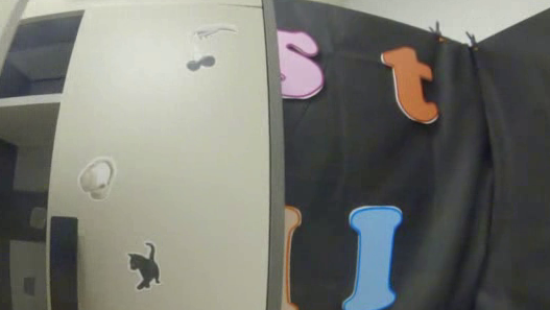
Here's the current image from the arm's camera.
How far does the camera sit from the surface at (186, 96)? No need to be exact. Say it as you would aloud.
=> Thirty-nine centimetres.
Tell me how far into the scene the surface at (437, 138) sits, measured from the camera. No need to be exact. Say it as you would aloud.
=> Eighty-seven centimetres.
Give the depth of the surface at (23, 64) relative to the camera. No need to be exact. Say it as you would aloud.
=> Fifty-two centimetres.
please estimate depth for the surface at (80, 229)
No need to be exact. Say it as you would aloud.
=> Thirty-two centimetres.
